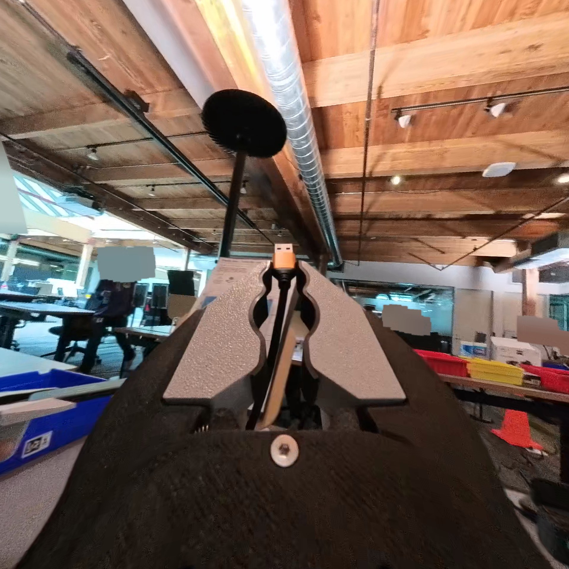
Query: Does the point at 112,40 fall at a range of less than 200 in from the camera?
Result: Yes
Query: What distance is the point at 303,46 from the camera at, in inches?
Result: It's about 85 in away.
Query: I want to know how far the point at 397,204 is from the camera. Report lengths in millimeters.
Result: It's 4261 mm away.
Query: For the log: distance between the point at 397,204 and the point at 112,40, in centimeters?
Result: approx 427 cm
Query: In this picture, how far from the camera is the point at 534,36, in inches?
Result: Estimated at 70 in.
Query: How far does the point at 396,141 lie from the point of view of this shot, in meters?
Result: The camera is 3.13 m from the point at 396,141.
